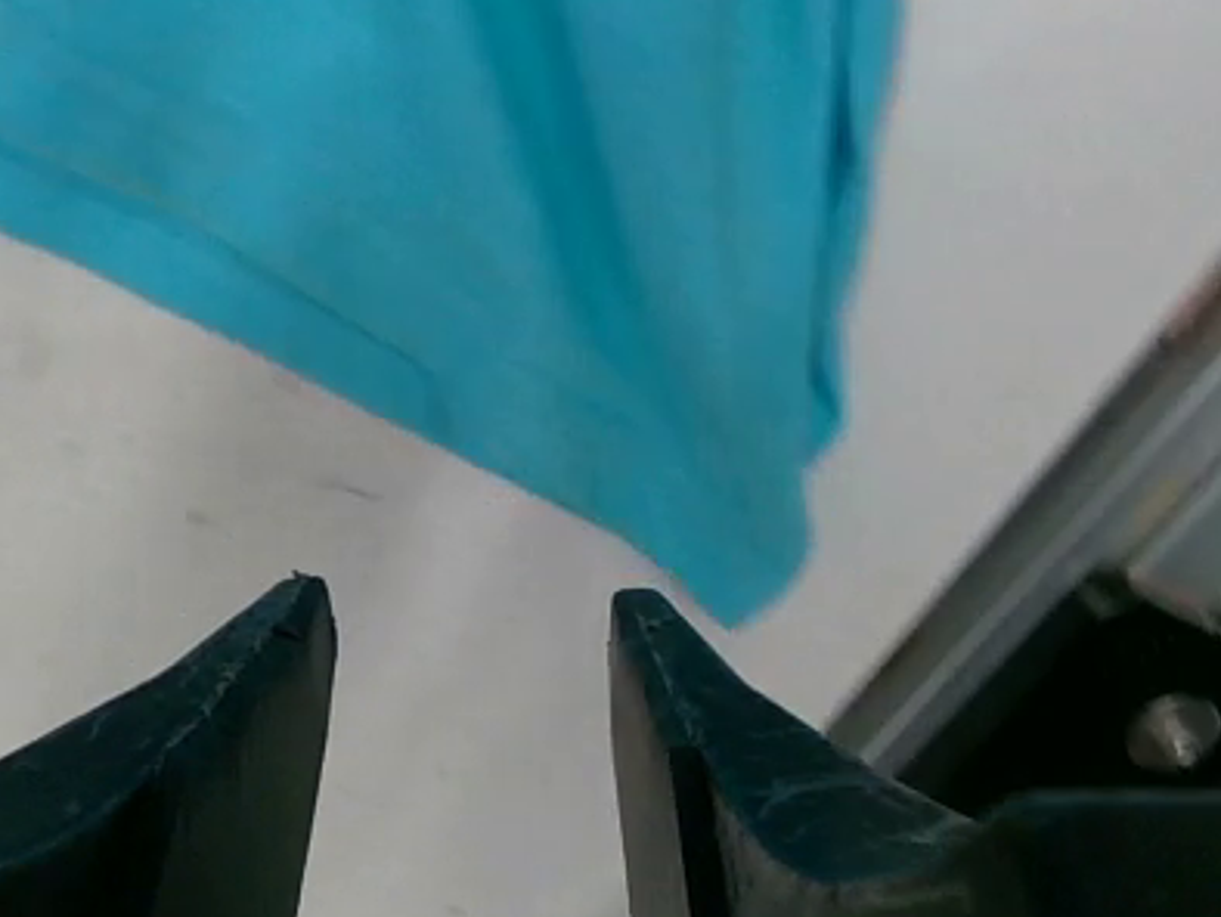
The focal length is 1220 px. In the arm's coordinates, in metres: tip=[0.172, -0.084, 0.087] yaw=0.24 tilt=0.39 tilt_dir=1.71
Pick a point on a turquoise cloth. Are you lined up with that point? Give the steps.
Turquoise cloth: at (447, 57)
Spot straight below the gripper: (466, 374)
Offset right in the picture ≈ -0.001 m
Offset up in the picture ≈ 0.055 m
Picture right, in the arm's axes = (cos(yaw), sin(yaw)) = (cos(0.24), sin(0.24)) = (0.971, 0.238)
Picture up, in the arm's axes = (-sin(yaw), cos(yaw)) = (-0.238, 0.971)
Move = offset right · picture right + offset up · picture up = -0.001 · (0.971, 0.238) + 0.055 · (-0.238, 0.971) = (-0.014, 0.053) m
Target = tip + move = (0.172, -0.084) + (-0.014, 0.053) = (0.158, -0.031) m
Length of the move = √((-0.014)² + 0.053²) = 0.055 m
Lined up (within 0.02 m)? 0.055 ≥ 0.02, so no
